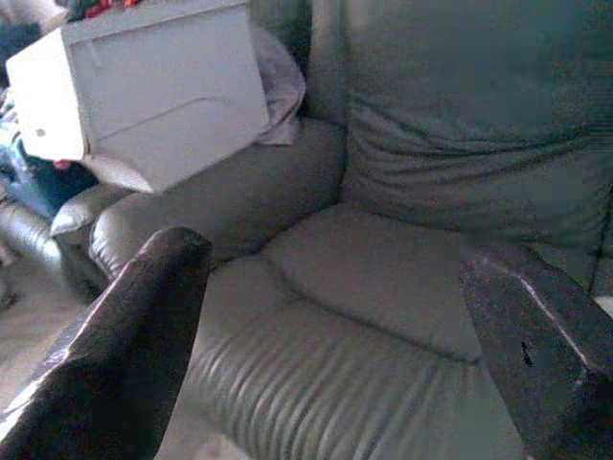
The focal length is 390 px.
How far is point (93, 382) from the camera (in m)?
0.055
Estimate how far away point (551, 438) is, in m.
0.065
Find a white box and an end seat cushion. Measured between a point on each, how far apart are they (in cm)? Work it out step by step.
White box: at (146, 95), depth ≈ 66.2 cm
End seat cushion: at (337, 350), depth ≈ 52.8 cm
Gap in the image plane ≈ 50.5 cm
Depth gap = 66.2 - 52.8 = 13.4 cm
Straight-line distance = √(gap in the image plane² + depth gap²) = √(50.5² + 13.4²) = 52.2 cm
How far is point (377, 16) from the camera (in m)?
0.706
